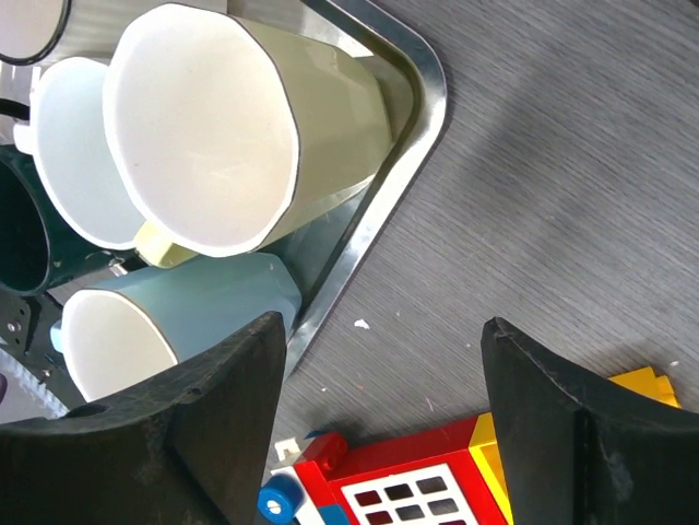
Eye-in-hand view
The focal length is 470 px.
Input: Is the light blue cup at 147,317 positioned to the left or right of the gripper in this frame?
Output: left
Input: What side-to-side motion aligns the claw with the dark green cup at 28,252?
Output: left: 234 millimetres
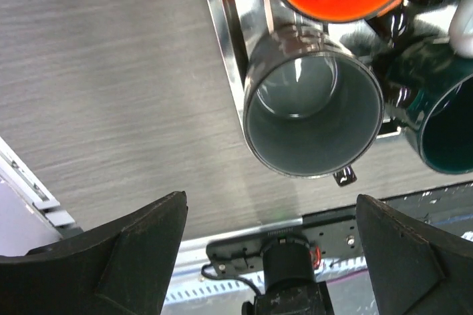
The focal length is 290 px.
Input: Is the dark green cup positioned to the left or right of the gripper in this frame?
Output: right
